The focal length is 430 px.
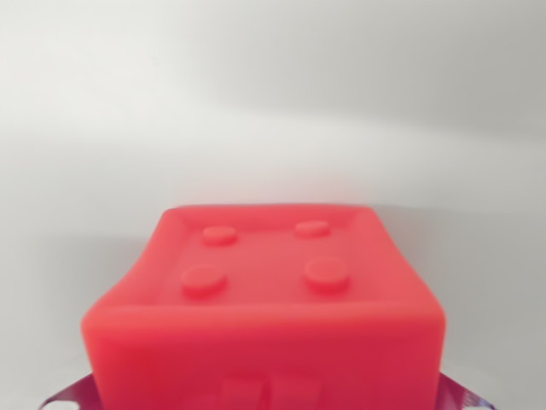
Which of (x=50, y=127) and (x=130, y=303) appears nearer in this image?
(x=130, y=303)

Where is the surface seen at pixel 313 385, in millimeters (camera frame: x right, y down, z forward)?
(5, 29, 71)

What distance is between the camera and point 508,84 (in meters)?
0.10

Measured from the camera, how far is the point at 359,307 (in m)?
0.07

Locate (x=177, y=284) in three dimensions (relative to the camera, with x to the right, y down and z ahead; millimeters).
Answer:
(-18, 14, 77)

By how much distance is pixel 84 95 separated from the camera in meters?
0.10

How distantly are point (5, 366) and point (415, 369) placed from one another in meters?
0.11

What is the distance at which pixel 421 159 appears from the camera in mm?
106

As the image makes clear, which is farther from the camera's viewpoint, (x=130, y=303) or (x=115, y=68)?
(x=115, y=68)

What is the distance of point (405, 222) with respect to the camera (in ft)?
0.36

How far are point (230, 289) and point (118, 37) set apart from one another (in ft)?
0.21

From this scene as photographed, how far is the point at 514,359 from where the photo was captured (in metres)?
0.12

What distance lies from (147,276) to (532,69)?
96mm

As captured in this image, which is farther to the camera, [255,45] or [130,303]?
[255,45]

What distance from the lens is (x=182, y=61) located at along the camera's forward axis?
0.326 ft

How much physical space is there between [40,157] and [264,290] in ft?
0.23

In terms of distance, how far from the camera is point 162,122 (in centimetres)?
10.3

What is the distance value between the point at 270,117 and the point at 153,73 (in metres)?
0.03

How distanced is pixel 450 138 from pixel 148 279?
7.6 centimetres

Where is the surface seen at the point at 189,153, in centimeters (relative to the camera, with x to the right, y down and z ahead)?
(-2.2, -1.3, 10.6)

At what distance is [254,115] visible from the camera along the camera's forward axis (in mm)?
103
